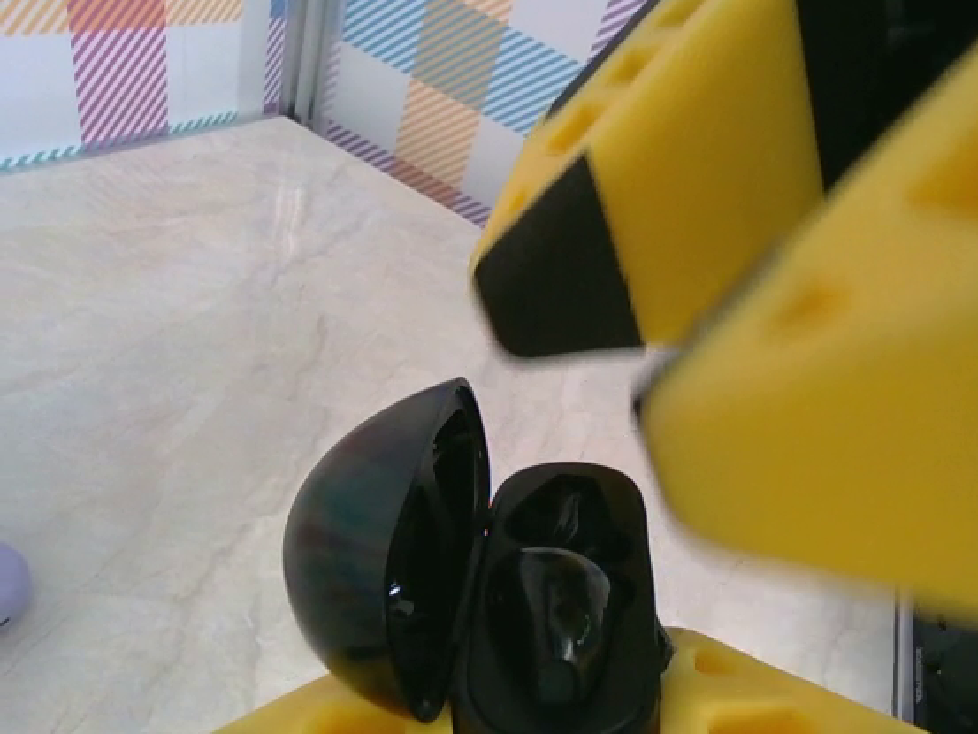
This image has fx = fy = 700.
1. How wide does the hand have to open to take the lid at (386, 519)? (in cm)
2.1 cm
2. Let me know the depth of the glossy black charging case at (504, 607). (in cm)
7.1 cm
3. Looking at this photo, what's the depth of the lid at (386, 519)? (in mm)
64 mm
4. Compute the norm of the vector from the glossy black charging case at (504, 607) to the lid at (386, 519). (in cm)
1.6 cm
